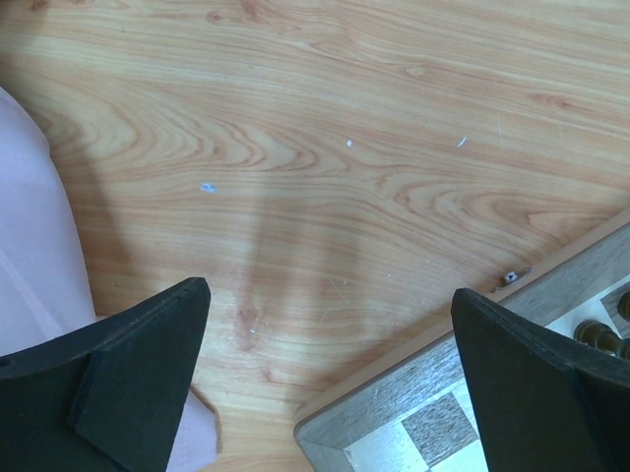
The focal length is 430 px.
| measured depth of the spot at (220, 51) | 0.238 m |
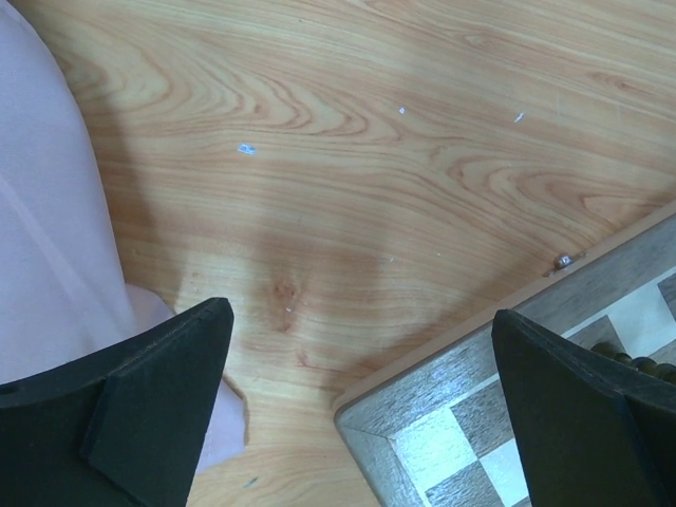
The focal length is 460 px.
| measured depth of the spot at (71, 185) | 0.190 m |
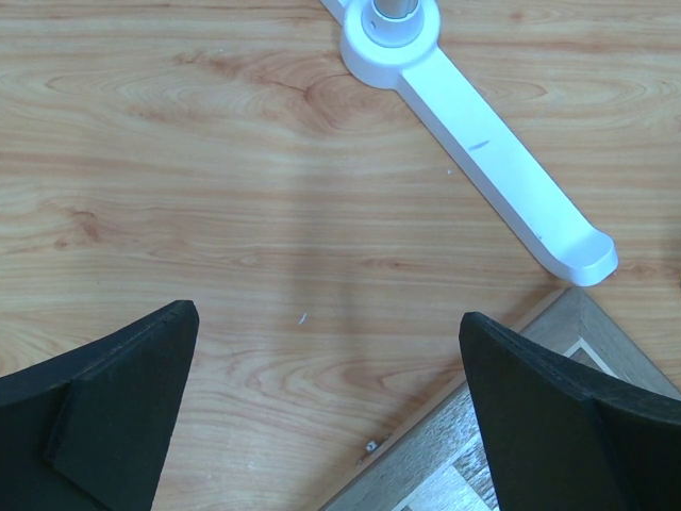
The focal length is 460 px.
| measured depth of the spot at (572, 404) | 0.080 m |
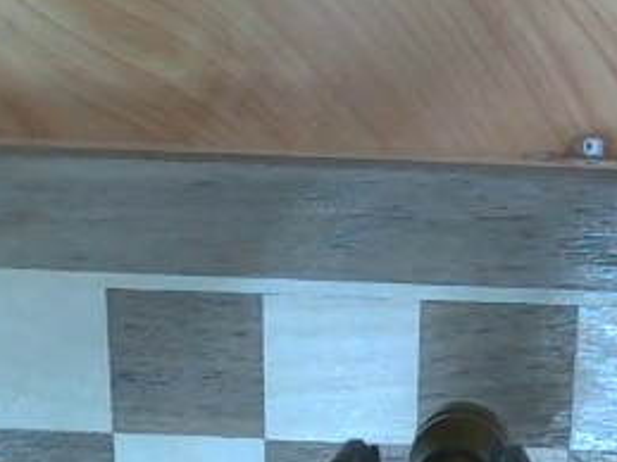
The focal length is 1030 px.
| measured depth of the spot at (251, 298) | 0.203 m |
